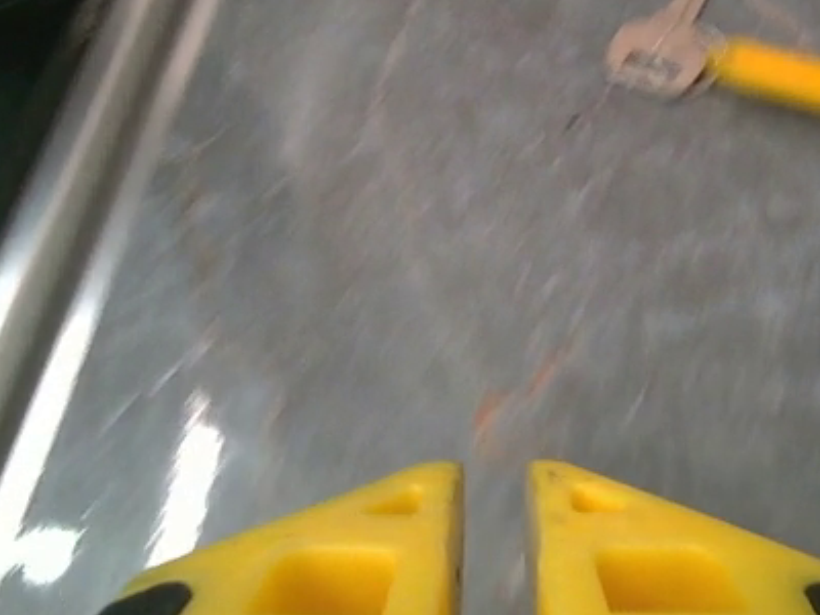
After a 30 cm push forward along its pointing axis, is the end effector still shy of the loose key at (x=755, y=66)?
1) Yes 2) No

2) No

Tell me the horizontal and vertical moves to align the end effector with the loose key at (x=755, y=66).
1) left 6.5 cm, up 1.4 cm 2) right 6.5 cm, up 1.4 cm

2) right 6.5 cm, up 1.4 cm

